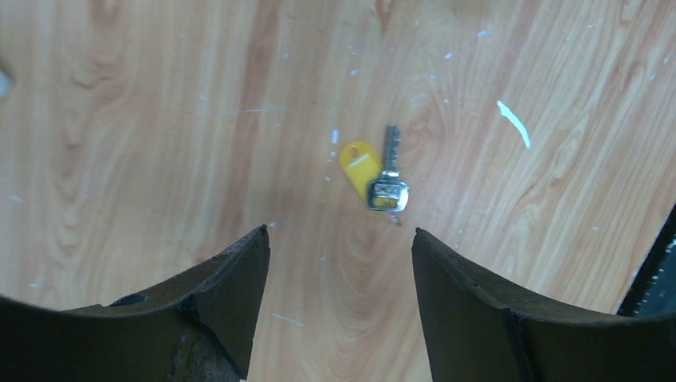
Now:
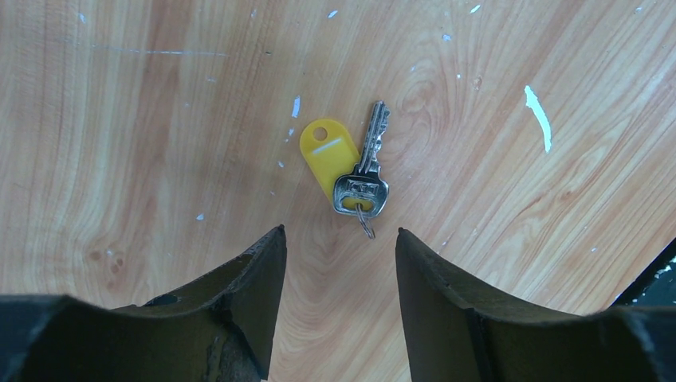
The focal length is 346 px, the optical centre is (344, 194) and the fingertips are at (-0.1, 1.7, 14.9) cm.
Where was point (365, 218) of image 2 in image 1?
[393, 214]
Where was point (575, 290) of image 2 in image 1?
[591, 269]
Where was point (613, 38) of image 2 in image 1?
[555, 60]
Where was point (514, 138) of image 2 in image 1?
[499, 140]
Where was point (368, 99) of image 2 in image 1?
[384, 124]
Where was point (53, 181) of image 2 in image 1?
[177, 206]
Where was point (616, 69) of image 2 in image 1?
[565, 80]
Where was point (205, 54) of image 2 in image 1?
[274, 109]
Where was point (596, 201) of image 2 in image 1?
[583, 184]
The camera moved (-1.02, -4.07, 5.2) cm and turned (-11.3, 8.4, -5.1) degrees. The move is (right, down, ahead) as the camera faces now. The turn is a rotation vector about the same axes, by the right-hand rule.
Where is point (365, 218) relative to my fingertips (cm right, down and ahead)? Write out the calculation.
Same point in image 1: (393, 214)
Lens distortion: small
Corrected for the turn = (393, 214) rotated by (11.3, -8.4, 5.1) degrees = (343, 148)
Shift in y = 148 - 218 = -70 px
Pixels from centre = 148 - 194 = -46 px
Depth = (focal length * move down - pixels from centre * move ahead) / shift = (346 * (-4.07) - (-46) * 5.2) / (-70) = (-1408.22 - (-239.2)) / (-70) = -1169.02 / (-70) = 16.7 cm
Right of the camera = (x - centre x) * depth / focal length = (365 - 344) * 16.7 / 346 = 1.0 cm
Down from the camera = (y - centre y) * depth / focal length = (218 - 194) * 16.7 / 346 = 1.2 cm
Offset = (right, down, depth) - fingertips = (1.0, 1.2, 16.7) - (-0.1, 1.7, 14.9) = (1.1, -0.5, 1.8) cm
Is that point where the fingertips would close? no
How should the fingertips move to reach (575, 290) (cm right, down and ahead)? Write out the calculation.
Same point in image 1: (591, 269)
Lens distortion: small
Corrected for the turn = (591, 269) rotated by (11.3, -8.4, 5.1) degrees = (512, 213)
Shift in y = 213 - 290 = -77 px
Pixels from centre = 213 - 194 = 19 px
Depth = (focal length * move down - pixels from centre * move ahead) / shift = (346 * (-4.07) - 19 * 5.2) / (-77) = (-1408.22 - 98.8) / (-77) = -1507.02 / (-77) = 19.6 cm
Right of the camera ~ 13.3 cm
Down from the camera ~ 5.6 cm
Offset = (right, down, depth) - fingertips = (13.3, 5.6, 19.6) - (-0.1, 1.7, 14.9) = (13.4, 3.9, 4.7) cm
Is that point where the fingertips would close? no
